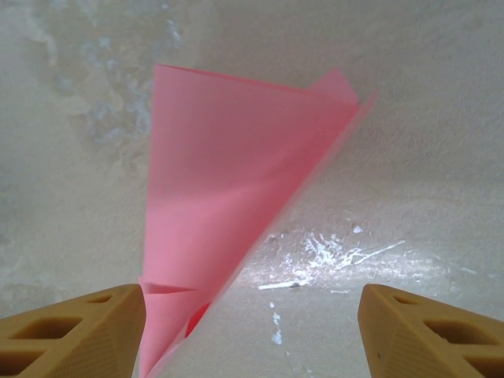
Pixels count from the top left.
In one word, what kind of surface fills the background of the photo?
Floor

Compared with the jaws, is the plane at [228, 205] on the left or the right?
left

What forward distance along the gripper's pointing direction separates the fingertips from the plane at [228, 205], in cm?
about 6 centimetres

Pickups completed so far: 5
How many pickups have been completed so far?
5 pickups

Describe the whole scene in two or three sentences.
A folded piece of pink paper, resembling a paper plane, lies on a worn grey surface with pale scuffs and patches. Two orange-brown gripper fingers with cut-out openings reach in from the bottom left and bottom right corners.

